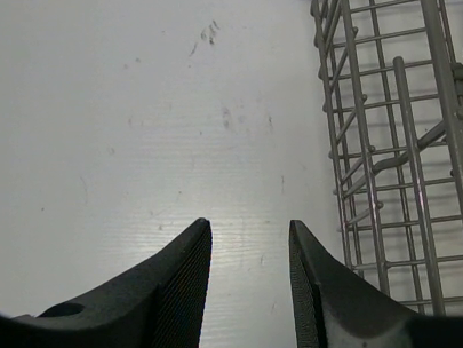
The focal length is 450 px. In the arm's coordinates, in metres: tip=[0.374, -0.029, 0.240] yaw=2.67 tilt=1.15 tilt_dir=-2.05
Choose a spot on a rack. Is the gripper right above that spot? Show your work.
Rack: pixel (393, 9)
Where the gripper would land: (254, 271)
Error right in the picture ≈ 0.129 m
Error up in the picture ≈ 0.244 m
Picture right, in the arm's axes = (cos(yaw), sin(yaw)) = (cos(2.67), sin(2.67)) = (-0.891, 0.454)
Picture up, in the arm's axes = (-sin(yaw), cos(yaw)) = (-0.454, -0.891)
Move = error right · picture right + error up · picture up = 0.129 · (-0.891, 0.454) + 0.244 · (-0.454, -0.891) = (-0.226, -0.159) m
Goal = tip + move = (0.374, -0.029) + (-0.226, -0.159) = (0.148, -0.188) m
Length of the move = √((-0.226)² + (-0.159)²) = 0.276 m
Lined up (within 0.02 m)? 0.276 ≥ 0.02, so no
